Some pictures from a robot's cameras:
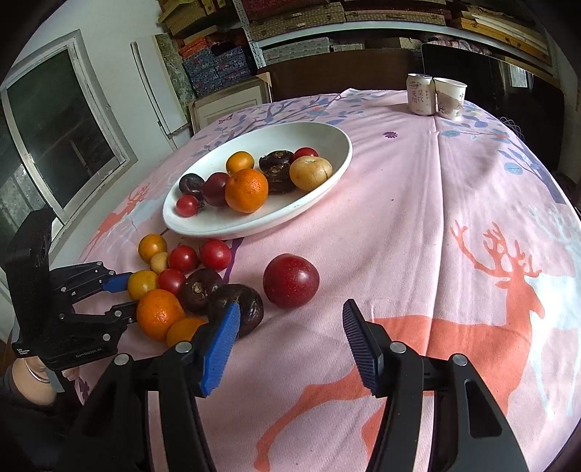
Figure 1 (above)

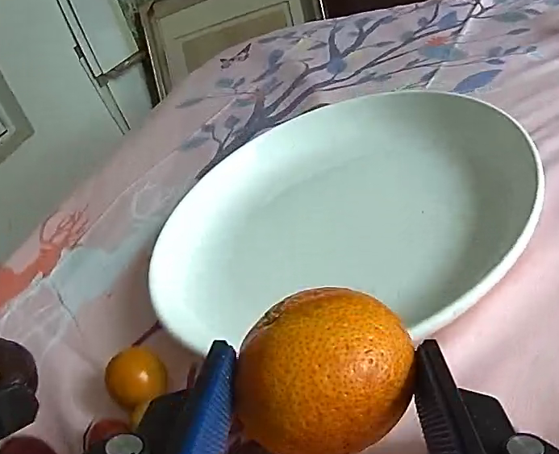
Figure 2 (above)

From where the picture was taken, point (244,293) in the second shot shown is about 12.3 inches away.
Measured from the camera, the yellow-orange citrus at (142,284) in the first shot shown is 7.0 inches away.
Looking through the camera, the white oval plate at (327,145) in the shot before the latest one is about 10.8 inches away.
